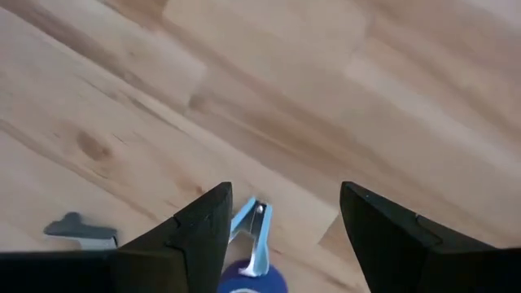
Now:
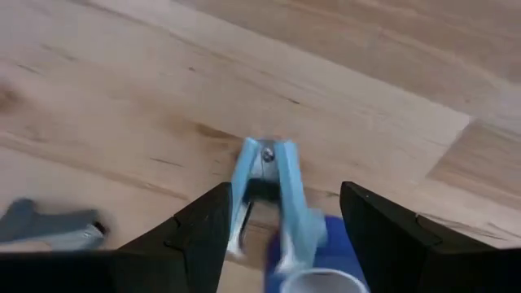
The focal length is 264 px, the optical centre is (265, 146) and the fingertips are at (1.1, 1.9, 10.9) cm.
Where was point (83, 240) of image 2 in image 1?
[102, 247]
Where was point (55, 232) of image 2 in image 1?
[87, 237]
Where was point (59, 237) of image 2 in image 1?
[88, 240]
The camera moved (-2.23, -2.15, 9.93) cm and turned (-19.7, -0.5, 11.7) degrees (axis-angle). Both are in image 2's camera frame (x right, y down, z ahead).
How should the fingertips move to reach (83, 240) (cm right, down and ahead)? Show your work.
In image 1: (102, 247)
Lens distortion: small
With the camera's turn undone = (102, 247) rotated by (19.7, 0.5, -11.7) degrees = (132, 179)
Shift in y = 179 - 240 = -61 px
Pixels from centre = 179 - 146 = 33 px
Depth = (focal length * move down - pixels from centre * move ahead) / shift = (264 * (-2.15) - 33 * 9.93) / (-61) = (-567.6 - 327.69) / (-61) = -895.29 / (-61) = 14.7 cm
Right of the camera: about -10.3 cm
Down from the camera: about 5.3 cm
From the fingertips = (right, down, depth) - fingertips = (-10.3, 5.3, 14.7) - (1.1, 1.9, 10.9) = (-11.4, 3.4, 3.8) cm
Between the fingers? no
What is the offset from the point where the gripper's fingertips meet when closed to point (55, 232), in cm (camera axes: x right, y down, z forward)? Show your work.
In image 1: (87, 237)
Lens distortion: small
With the camera's turn undone = (87, 237) rotated by (19.7, 0.5, -11.7) degrees = (115, 174)
Shift in x = 115 - 55 = 60 px
Pixels from centre = 115 - 265 = -150 px
Depth = (focal length * move right - pixels from centre * move ahead) / shift = (264 * (-2.23) - (-150) * 9.93) / 60 = (-588.72 - (-1489.5)) / 60 = 900.78 / 60 = 15.0 cm
Right of the camera: about -12.1 cm
Down from the camera: about 4.9 cm
From the fingertips = (right, down, depth) - fingertips = (-12.1, 4.9, 15.0) - (1.1, 1.9, 10.9) = (-13.2, 3.0, 4.1) cm
Between the fingers? no
